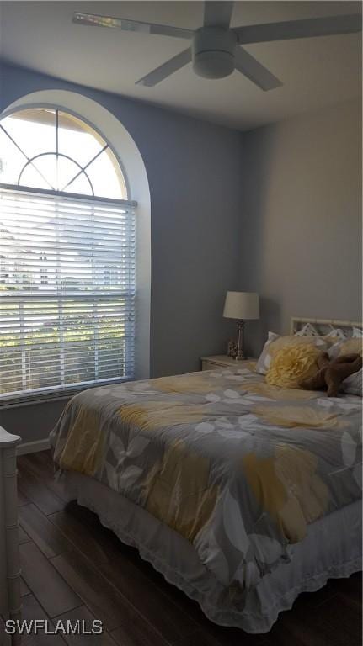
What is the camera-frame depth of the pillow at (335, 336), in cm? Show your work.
Edge pixels: (322, 336), (346, 336)
Physical size across the line of sight ≈ 18.3 cm
Size in the image = 346 − 322 = 24 px
Focal length ≈ 450 px
Depth = focal length × physical size ÷ size in the image = 450 × 18.3 ÷ 24 = 343.1 cm
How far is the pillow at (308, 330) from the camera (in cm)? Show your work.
Edge pixels: (294, 331), (317, 331)
Physical size across the line of sight ≈ 19.4 cm
Size in the image = 317 − 294 = 23 px
Depth = focal length × physical size ÷ size in the image = 450 × 19.4 ÷ 23 = 379.6 cm
